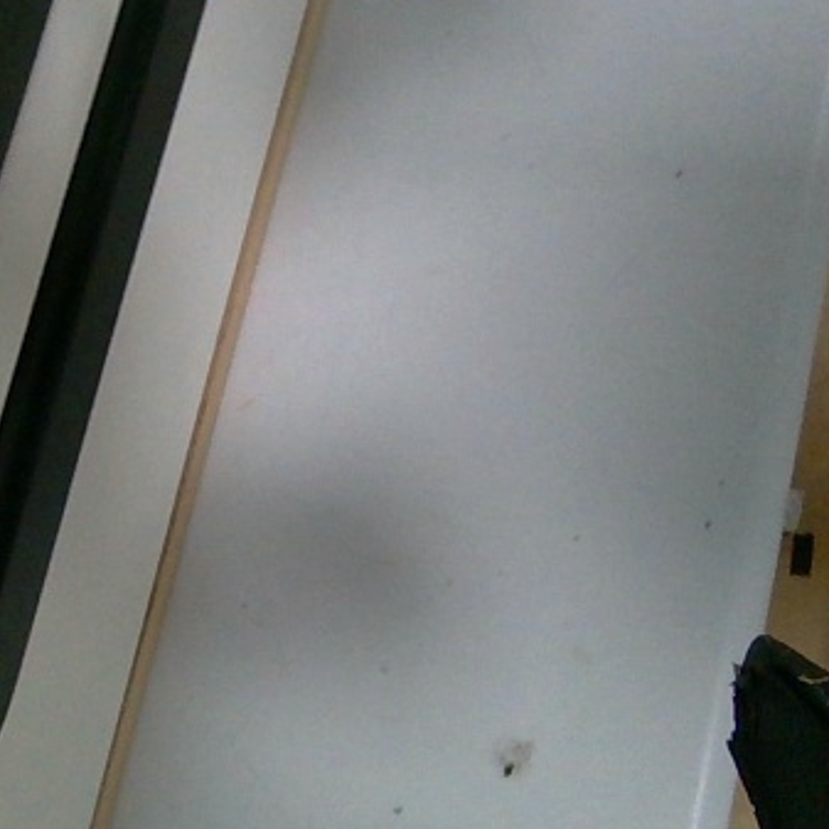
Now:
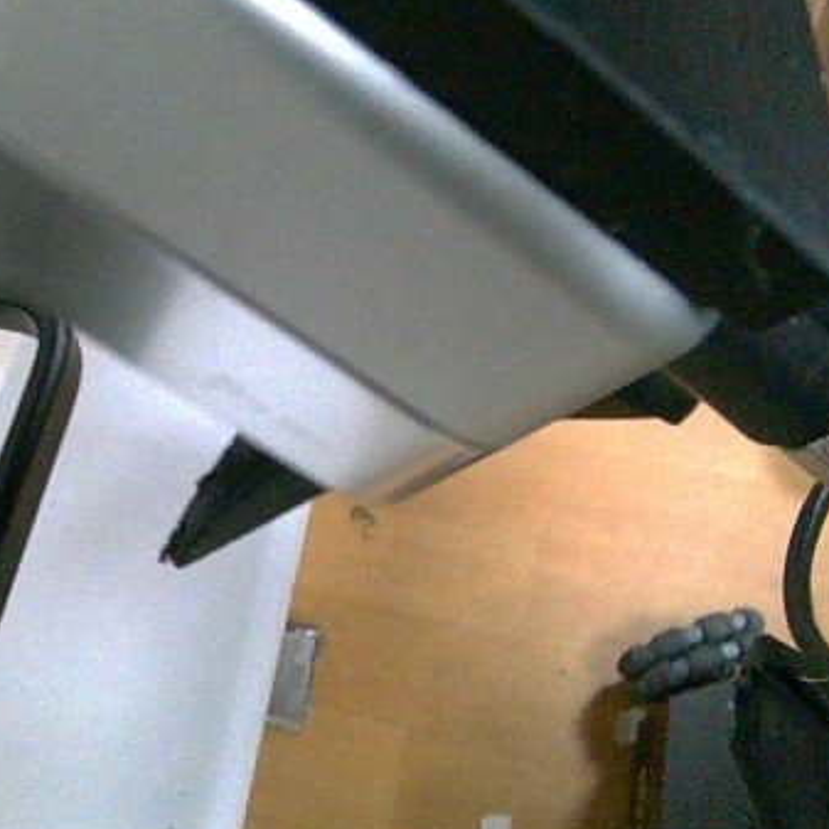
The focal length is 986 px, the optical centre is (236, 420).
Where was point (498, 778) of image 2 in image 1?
[790, 454]
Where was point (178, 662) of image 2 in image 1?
[657, 344]
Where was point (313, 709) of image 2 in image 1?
hidden
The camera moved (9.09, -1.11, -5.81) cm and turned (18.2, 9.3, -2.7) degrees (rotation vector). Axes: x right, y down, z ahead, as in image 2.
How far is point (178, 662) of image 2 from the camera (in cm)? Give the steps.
In image 1: (657, 344)
Lens distortion: small
With the camera's turn undone = (657, 344) rotated by (-18.2, -9.3, 2.7) degrees = (482, 674)
Shift in x = 482 - 178 = 304 px
Pixels from centre = 482 - 236 = 246 px
Depth = (focal length * move right - pixels from centre * move ahead) / shift = (986 * 9.09 - 246 * (-5.81)) / 304 = (8962.74 - (-1429.26)) / 304 = 10392 / 304 = 34.2 cm
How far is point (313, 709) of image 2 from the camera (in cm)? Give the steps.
In image 1: hidden, so can't triangulate
Estimated depth ≈ 97.6 cm
